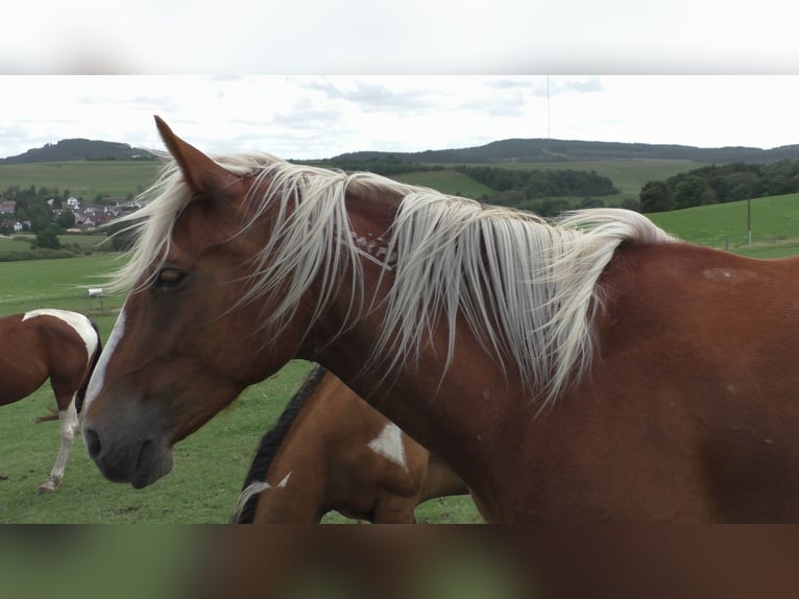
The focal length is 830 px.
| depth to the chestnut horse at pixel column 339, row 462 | 2.71 metres |
